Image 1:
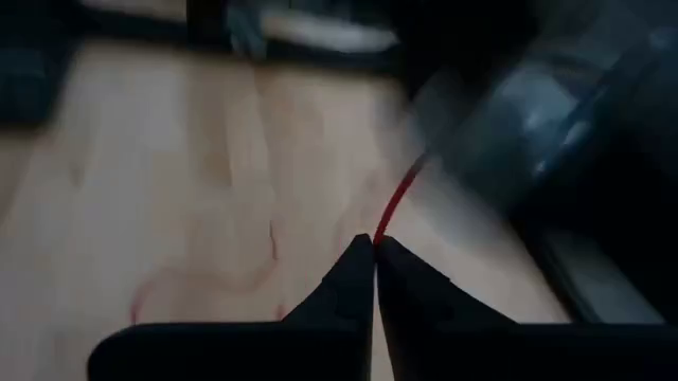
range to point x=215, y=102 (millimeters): 420
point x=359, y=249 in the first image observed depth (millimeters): 94
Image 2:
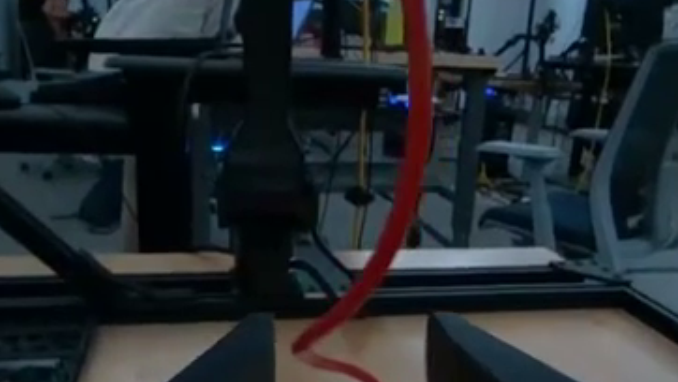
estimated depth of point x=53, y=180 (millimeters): 3840
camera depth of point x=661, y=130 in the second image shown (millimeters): 1977
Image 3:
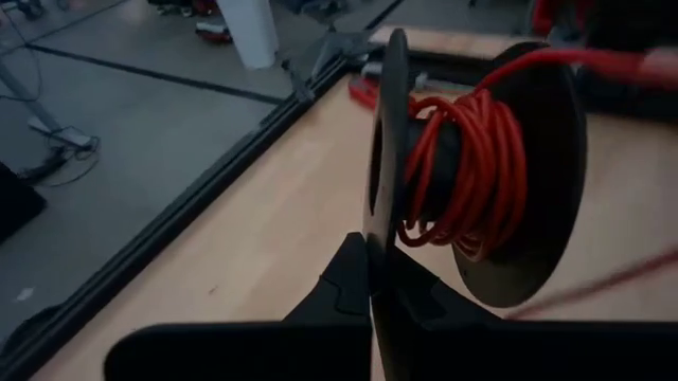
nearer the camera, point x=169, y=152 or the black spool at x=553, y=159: black spool at x=553, y=159
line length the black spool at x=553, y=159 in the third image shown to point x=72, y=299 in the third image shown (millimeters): 414
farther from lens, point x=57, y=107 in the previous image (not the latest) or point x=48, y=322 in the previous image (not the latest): point x=57, y=107 in the previous image (not the latest)
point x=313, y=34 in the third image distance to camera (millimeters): 2605
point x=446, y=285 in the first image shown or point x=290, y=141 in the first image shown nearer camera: point x=446, y=285 in the first image shown
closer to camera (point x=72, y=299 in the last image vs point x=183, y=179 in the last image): point x=72, y=299 in the last image
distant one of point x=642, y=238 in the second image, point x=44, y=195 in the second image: point x=44, y=195 in the second image
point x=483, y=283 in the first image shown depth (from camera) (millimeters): 367
